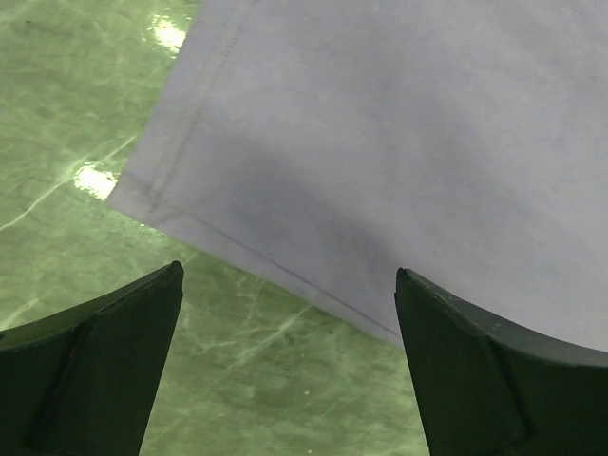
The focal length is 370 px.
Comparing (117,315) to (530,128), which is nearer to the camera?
(117,315)

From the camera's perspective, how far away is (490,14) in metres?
0.193

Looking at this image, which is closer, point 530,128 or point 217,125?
point 217,125

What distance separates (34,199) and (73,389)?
13.8 cm

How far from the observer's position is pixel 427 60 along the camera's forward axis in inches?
7.62

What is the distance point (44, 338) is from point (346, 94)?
166 mm

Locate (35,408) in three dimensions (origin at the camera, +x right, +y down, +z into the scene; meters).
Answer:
(-0.050, 0.033, 0.069)

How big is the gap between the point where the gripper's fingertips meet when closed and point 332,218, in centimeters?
6.5

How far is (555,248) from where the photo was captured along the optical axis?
23.2 centimetres

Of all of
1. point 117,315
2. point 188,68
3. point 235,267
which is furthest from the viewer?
point 235,267

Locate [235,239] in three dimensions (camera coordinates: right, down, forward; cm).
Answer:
(-3.6, 0.5, 19.9)

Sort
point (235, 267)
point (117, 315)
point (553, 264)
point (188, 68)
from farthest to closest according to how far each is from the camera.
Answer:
point (553, 264) → point (235, 267) → point (188, 68) → point (117, 315)

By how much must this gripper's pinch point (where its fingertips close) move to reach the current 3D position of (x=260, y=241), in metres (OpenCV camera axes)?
(-0.017, -0.012, 0.052)

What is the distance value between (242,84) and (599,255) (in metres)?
0.245

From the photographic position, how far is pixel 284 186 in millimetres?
197

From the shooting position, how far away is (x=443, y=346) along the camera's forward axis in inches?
3.88

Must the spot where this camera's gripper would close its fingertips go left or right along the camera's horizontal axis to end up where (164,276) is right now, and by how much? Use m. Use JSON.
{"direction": "left", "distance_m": 0.043}

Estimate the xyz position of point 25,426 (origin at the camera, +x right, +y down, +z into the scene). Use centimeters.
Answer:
(-5.1, 3.6, 6.8)

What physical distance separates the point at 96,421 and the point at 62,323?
2.5 centimetres

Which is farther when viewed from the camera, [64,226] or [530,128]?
[530,128]

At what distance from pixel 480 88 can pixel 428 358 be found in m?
0.159

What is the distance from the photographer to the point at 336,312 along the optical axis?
0.717ft

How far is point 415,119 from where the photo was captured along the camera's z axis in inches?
7.85

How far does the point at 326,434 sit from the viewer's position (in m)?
0.238

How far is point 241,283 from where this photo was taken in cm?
20.6

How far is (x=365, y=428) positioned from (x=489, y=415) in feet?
0.628

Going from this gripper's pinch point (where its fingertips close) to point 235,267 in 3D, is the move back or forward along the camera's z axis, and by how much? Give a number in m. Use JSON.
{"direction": "forward", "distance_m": 0.055}
